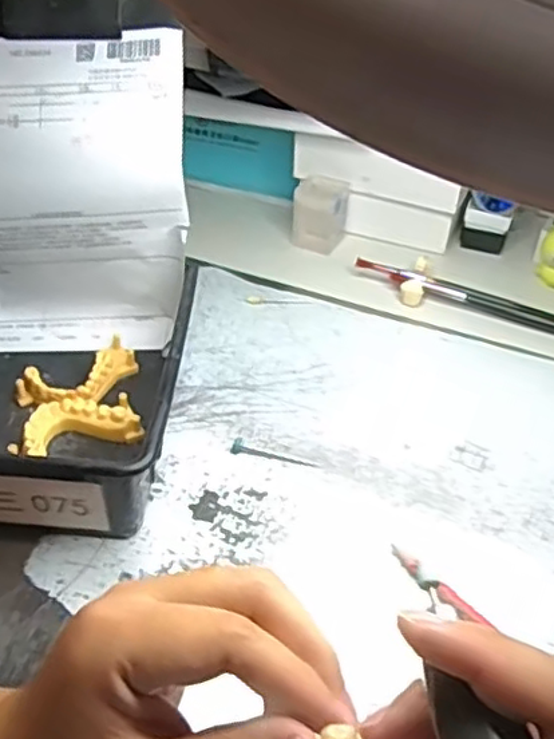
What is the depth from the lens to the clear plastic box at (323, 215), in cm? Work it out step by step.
Edges: (321, 176), (321, 254)
Physical span across the view ≈ 6.2 cm
Span in pixels = 254 - 176 = 78 px
Focal length ≈ 770 px
Distance from the camera = focal length × physical span / span in pixels = 770 × 6.2 / 78 = 61.2 cm
